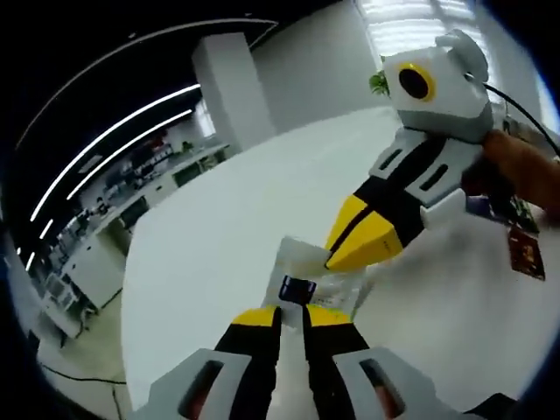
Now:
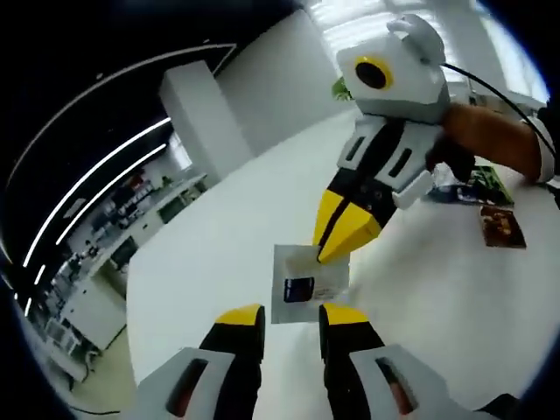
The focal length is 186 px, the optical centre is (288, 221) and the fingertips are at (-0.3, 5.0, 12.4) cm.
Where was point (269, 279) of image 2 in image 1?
[269, 272]
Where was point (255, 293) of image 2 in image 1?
[256, 286]
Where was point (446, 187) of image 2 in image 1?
[479, 200]
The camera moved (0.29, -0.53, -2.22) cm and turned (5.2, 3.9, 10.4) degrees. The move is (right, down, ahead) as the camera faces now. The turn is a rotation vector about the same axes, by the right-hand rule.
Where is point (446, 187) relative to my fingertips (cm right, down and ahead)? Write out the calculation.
In image 1: (479, 200)
Lens distortion: too large to triangulate
Estimated depth ≈ 18.1 cm
Right of the camera ≈ 21.5 cm
Down from the camera ≈ -4.6 cm
Offset = (right, down, depth) - fingertips = (21.5, -4.6, 18.1) - (-0.3, 5.0, 12.4) = (21.8, -9.6, 5.7) cm
If I closed now, would that point be between the fingertips? no
